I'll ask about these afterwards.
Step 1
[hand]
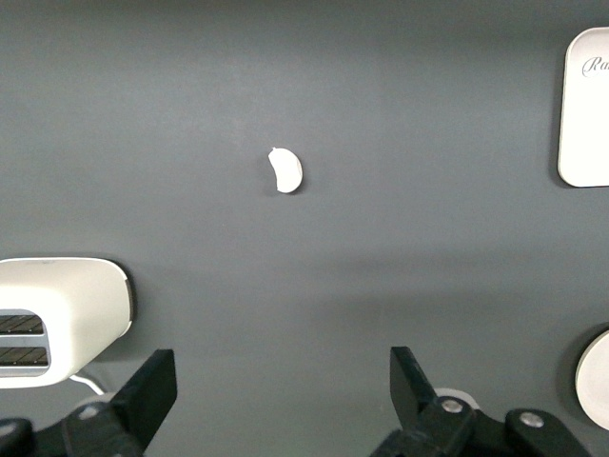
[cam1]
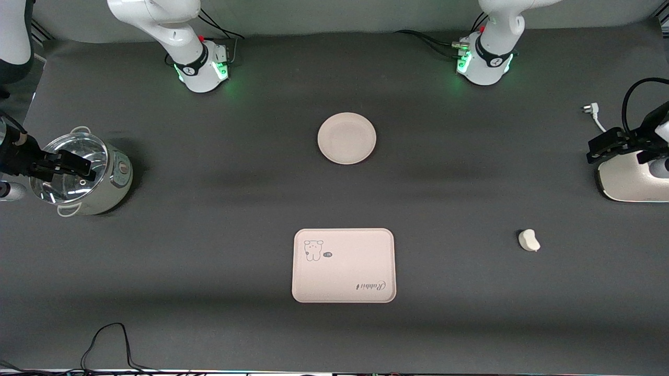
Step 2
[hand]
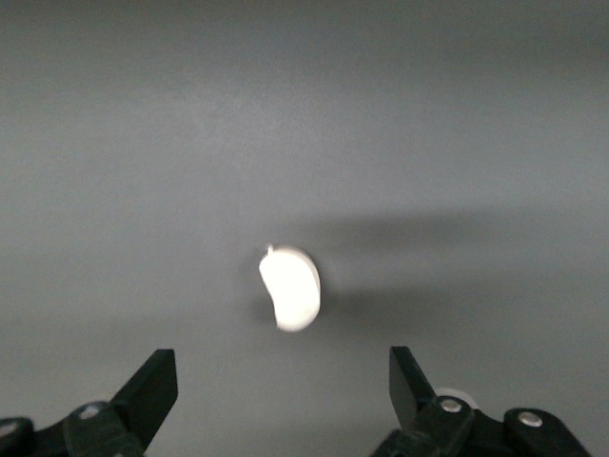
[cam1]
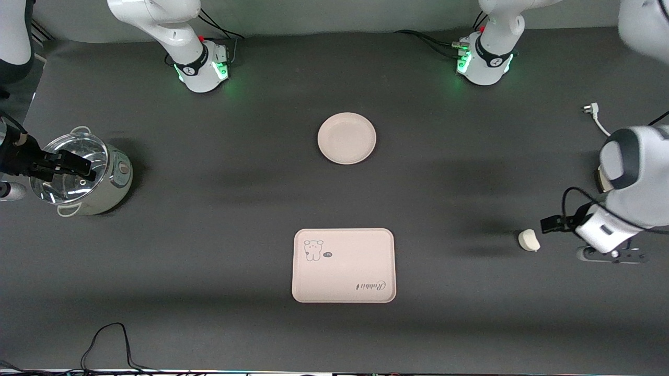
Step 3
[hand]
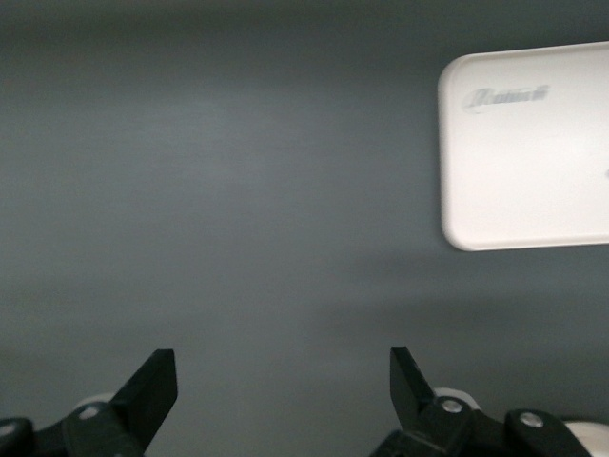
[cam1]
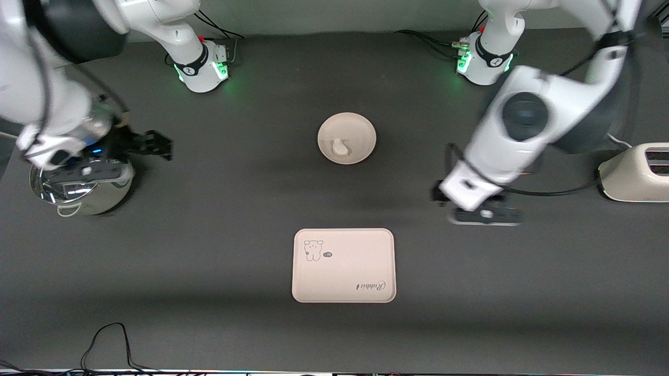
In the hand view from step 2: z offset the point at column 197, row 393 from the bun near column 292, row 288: 0.050 m
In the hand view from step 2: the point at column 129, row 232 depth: 0.320 m
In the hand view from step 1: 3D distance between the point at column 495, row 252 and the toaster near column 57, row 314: 0.613 m
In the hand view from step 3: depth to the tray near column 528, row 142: 0.418 m
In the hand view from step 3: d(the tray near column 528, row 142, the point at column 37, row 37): 0.595 m
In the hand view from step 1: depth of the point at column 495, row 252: 0.578 m
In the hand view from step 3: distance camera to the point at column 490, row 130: 0.419 m
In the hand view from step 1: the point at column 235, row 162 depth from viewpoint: 0.561 m
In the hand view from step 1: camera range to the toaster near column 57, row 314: 0.434 m
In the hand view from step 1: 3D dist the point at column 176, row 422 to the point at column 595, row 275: 0.737 m
